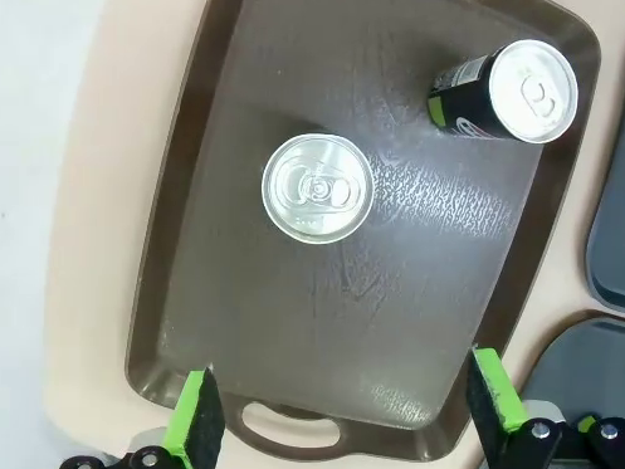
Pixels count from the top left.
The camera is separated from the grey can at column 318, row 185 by 21 centimeters.
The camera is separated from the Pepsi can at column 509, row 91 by 20 centimeters.
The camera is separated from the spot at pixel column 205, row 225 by 33 centimeters.
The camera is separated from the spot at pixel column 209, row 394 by 13 centimeters.
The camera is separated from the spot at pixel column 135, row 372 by 34 centimeters.
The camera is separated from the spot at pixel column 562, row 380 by 37 centimeters.
